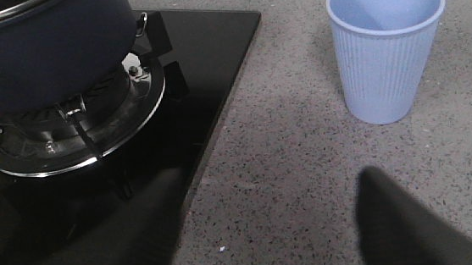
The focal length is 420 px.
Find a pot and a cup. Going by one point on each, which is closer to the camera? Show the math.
Pot: at (69, 22), depth ≈ 29.7 cm
Cup: at (385, 13), depth ≈ 34.2 cm
Depths: 29.7 < 34.2
Answer: pot
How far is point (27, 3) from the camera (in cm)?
27.4
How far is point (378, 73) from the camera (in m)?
0.303
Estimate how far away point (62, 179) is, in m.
0.348
